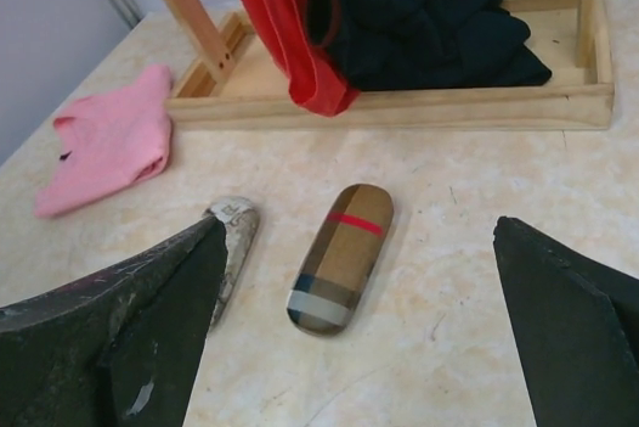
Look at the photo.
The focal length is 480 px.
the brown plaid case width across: 0.061 m
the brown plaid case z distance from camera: 0.450 m
